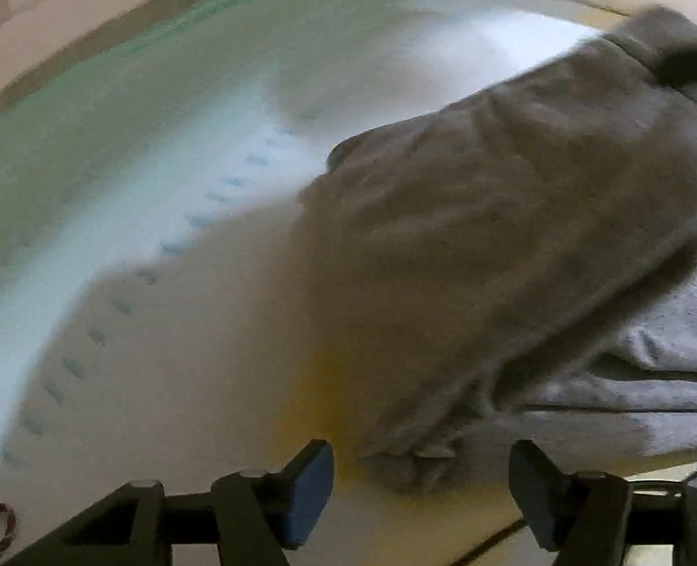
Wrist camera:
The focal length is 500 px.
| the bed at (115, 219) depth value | 14.5in |
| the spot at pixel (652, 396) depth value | 8.2in |
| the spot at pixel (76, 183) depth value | 16.3in |
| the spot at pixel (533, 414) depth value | 8.2in |
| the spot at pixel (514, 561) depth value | 7.0in |
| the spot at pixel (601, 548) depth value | 2.4in |
